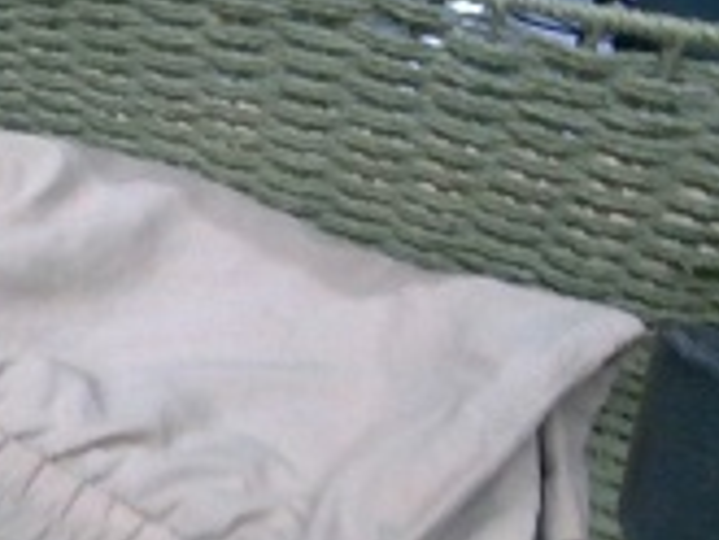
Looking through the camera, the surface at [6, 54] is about 36.2 cm away.
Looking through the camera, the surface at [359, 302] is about 33.1 cm away.
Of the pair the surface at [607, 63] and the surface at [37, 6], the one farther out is the surface at [37, 6].
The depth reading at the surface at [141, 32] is 33.7 cm.
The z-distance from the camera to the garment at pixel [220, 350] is 30.7 cm.
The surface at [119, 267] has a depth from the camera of 31.7 cm.
